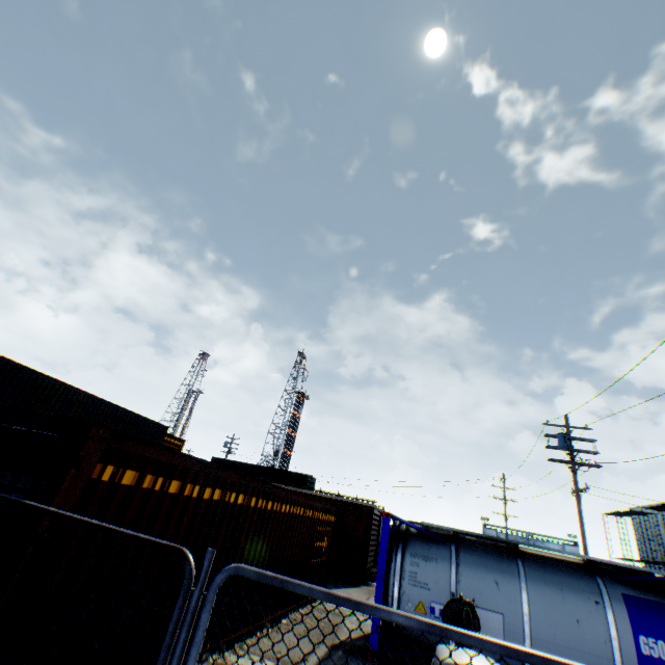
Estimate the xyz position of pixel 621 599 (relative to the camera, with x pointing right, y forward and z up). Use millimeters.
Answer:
(6344, 7289, -5843)

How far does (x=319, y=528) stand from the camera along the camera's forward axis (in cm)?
1155

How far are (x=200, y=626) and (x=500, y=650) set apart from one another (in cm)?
190

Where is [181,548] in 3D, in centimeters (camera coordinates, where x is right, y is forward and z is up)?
(-117, 257, -166)

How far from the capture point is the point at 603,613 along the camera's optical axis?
7.18 metres

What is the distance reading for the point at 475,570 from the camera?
809 cm

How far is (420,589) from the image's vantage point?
8086mm

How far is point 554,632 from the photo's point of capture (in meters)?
7.18

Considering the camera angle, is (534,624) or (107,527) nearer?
(107,527)

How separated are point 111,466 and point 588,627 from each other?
9.88 m

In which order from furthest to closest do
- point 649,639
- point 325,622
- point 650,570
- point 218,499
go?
1. point 325,622
2. point 650,570
3. point 649,639
4. point 218,499

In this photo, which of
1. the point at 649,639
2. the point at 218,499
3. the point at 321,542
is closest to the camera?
the point at 218,499

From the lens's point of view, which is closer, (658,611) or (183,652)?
(183,652)

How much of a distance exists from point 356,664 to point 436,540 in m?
3.22

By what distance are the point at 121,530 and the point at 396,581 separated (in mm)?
7914

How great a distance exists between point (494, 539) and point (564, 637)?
2123mm

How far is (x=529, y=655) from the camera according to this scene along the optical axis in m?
1.83

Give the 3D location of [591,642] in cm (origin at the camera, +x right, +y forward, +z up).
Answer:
(544, 698, -651)

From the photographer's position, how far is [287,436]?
70.5m

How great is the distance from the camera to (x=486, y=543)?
867 centimetres

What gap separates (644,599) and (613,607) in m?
0.72

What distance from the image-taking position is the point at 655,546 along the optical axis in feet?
109

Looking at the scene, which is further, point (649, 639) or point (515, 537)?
point (515, 537)
